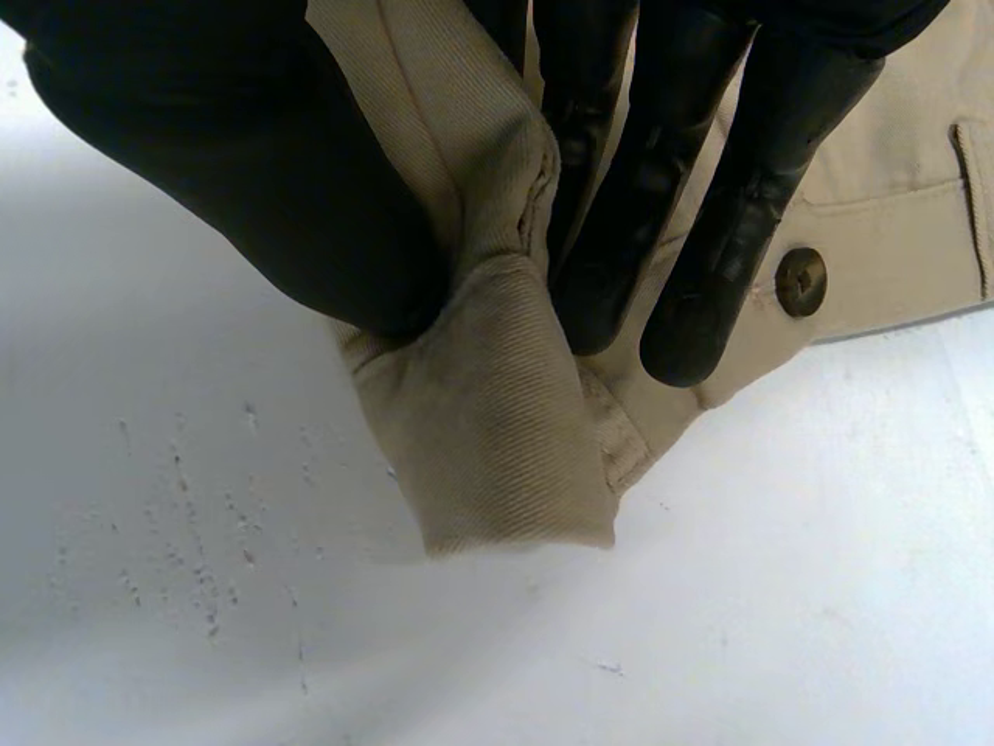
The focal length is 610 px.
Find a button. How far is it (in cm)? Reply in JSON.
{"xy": [800, 280], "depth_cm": 18.4}
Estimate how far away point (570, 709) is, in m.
0.129
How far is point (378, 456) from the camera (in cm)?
12.3
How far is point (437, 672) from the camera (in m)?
0.119
